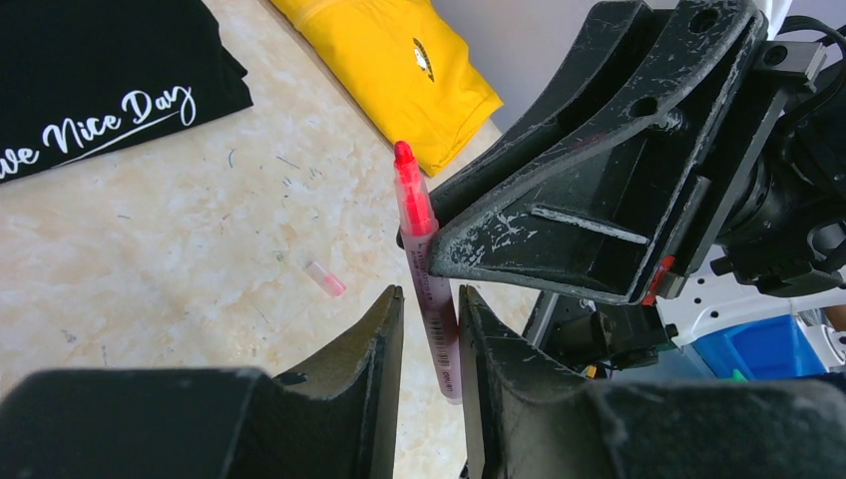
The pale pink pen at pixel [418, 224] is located 0.040 m from the end effector's fingertips.
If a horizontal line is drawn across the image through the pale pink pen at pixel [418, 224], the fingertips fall below it.
